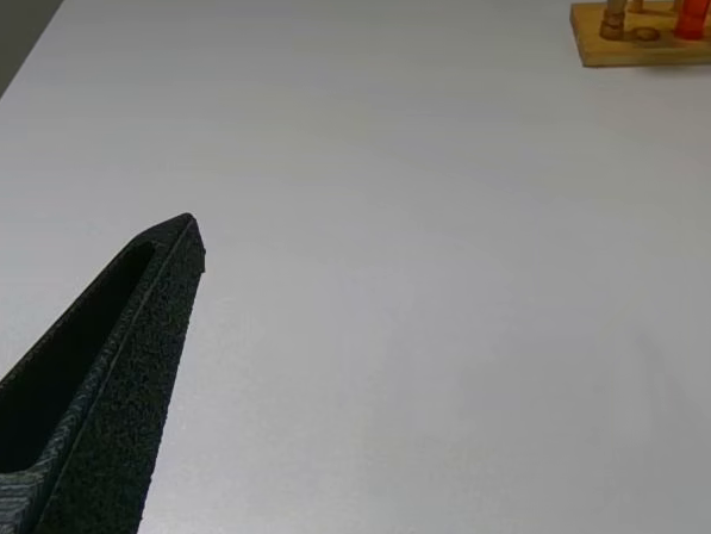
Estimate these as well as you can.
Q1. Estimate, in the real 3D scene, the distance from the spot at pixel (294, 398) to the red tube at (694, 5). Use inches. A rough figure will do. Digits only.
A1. 15

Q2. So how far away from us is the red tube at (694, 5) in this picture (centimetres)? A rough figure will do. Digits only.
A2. 51

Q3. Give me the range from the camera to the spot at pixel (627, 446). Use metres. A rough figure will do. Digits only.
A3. 0.30

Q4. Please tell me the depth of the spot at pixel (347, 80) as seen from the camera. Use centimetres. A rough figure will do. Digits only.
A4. 54

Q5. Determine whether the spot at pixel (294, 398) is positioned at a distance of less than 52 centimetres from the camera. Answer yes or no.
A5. Yes.

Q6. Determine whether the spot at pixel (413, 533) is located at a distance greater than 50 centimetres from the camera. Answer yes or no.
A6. No.

